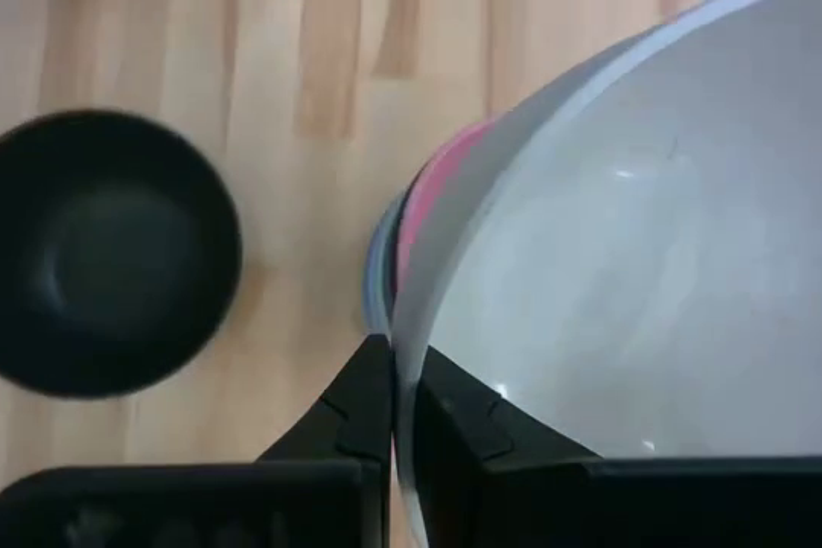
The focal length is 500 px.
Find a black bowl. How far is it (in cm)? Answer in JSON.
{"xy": [89, 245], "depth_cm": 29.9}
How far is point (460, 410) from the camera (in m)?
0.072
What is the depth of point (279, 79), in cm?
34.6
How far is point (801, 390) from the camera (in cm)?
14.0
